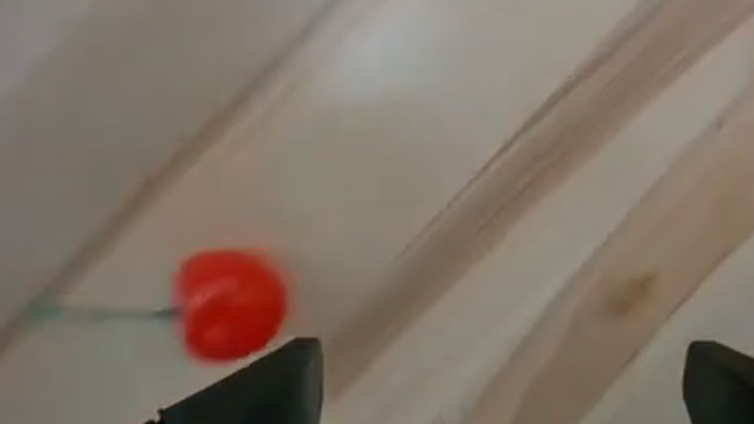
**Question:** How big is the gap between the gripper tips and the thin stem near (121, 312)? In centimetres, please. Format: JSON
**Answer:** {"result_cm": 9.3}

